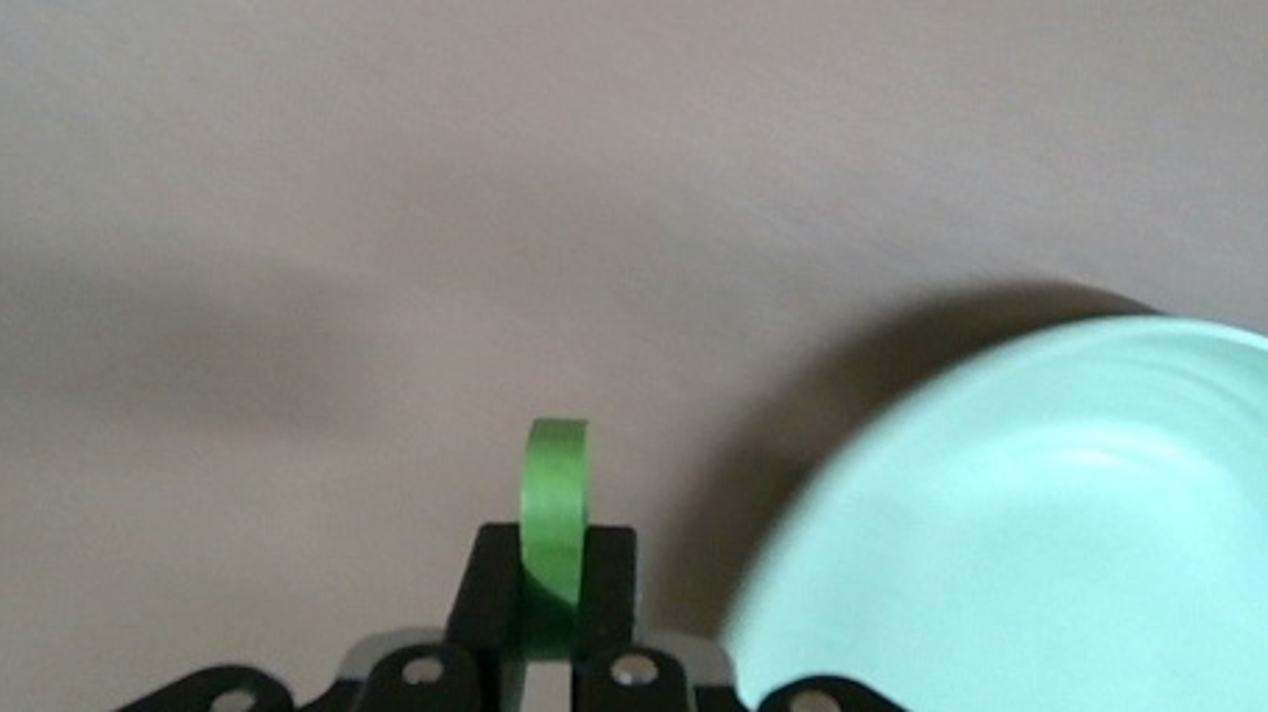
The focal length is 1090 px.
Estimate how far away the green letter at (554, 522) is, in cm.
14.1
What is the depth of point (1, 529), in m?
0.22
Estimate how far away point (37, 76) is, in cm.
21.3
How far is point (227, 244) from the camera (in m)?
0.22
